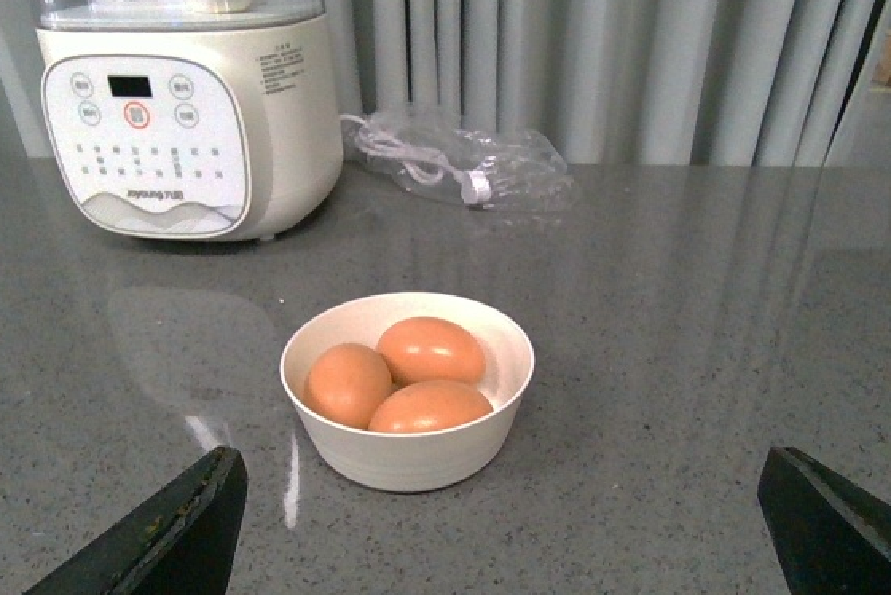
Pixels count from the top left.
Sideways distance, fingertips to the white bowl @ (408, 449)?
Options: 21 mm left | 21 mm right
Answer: 21 mm left
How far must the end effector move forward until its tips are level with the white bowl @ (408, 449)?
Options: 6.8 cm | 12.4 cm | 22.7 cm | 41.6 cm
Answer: 12.4 cm
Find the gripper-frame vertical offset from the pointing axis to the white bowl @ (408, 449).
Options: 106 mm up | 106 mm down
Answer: 106 mm down
